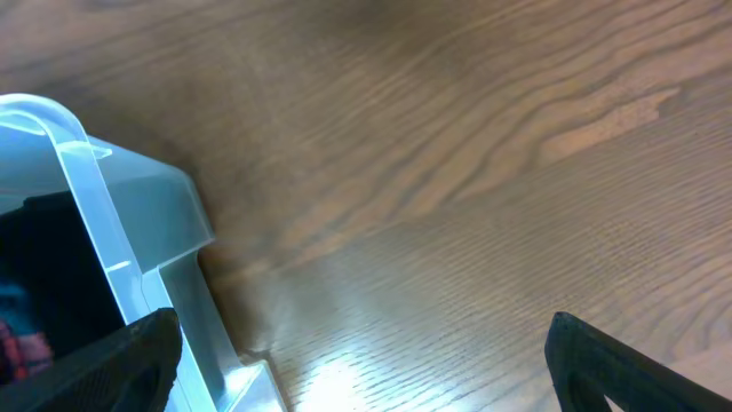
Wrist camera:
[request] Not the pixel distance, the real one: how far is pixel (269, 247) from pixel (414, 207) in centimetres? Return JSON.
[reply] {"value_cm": 11.8}
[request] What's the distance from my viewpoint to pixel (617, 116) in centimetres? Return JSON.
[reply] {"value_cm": 28.4}
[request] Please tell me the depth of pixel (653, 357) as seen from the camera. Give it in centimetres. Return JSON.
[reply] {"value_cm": 28.7}
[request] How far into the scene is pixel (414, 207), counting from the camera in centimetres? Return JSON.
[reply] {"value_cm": 28.8}
